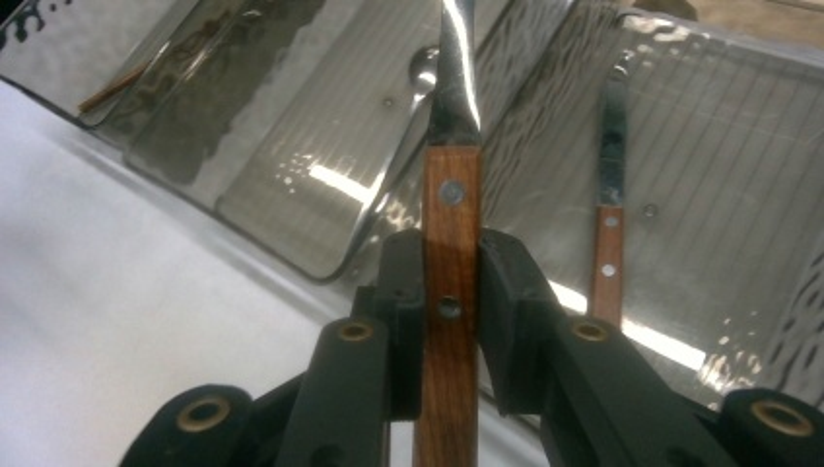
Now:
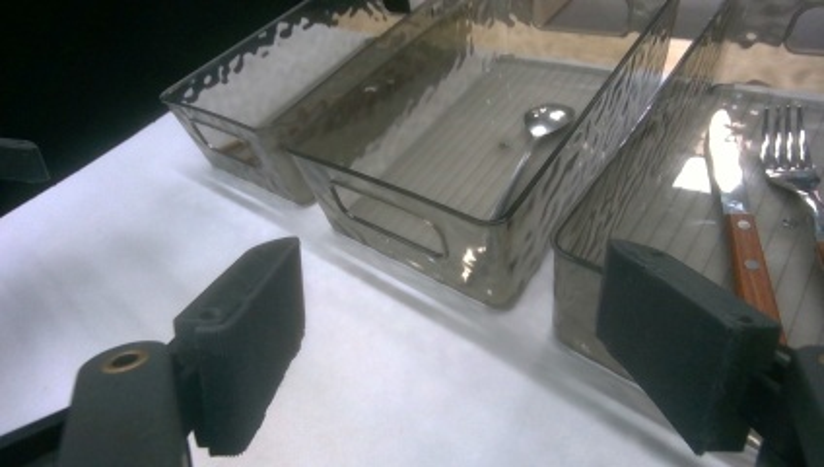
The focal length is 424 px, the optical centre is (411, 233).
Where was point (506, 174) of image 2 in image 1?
[389, 141]
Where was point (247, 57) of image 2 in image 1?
out of view
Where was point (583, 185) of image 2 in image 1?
hidden
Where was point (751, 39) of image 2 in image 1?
out of view
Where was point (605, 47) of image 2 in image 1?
out of view
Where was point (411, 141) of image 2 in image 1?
[290, 95]
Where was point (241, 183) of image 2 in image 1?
[115, 152]
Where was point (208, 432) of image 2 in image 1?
on the gripper
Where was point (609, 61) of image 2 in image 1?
out of view
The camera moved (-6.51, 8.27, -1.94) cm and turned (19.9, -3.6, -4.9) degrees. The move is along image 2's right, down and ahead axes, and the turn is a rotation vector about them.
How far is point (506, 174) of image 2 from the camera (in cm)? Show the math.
Match in image 1: (389, 141)
Lens distortion: small
Corrected for the turn = (389, 141) rotated by (-19.9, 3.6, 4.9) degrees = (418, 290)
Parallax in y = 290 - 174 = 116 px
Pixels from centre = 290 - 233 = 57 px
Depth = (focal length * move down - pixels from centre * move ahead) / parallax = (424 * 8.27 - 57 * (-1.94)) / 116 = (3506.48 - (-110.58)) / 116 = 3617.06 / 116 = 31.2 cm
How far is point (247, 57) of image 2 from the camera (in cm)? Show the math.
Match in image 1: out of view, so can't triangulate
Depth ≈ 41.0 cm
